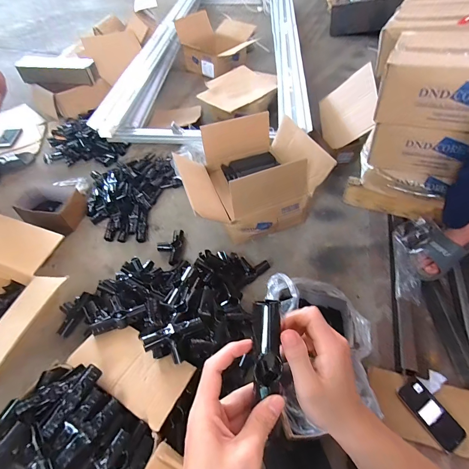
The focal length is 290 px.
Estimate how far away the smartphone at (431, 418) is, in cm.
66.9
